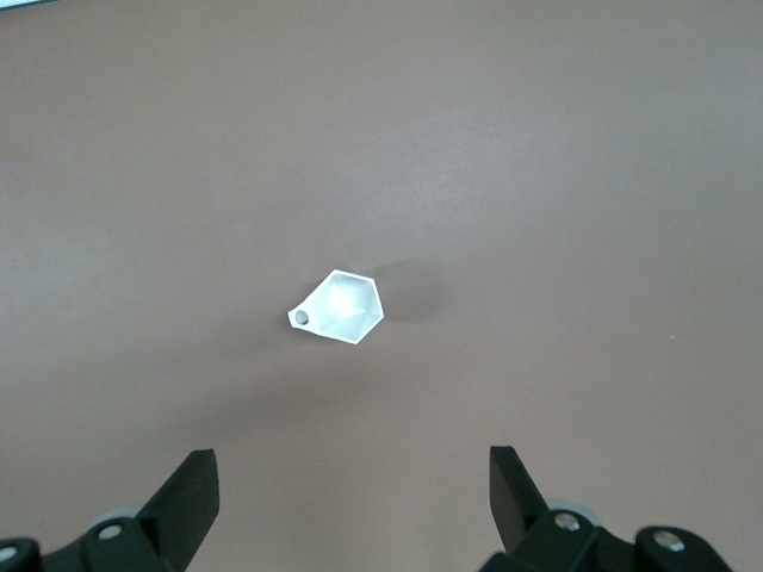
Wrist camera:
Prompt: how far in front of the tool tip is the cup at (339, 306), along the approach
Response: 432 millimeters

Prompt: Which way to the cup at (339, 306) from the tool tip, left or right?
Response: left

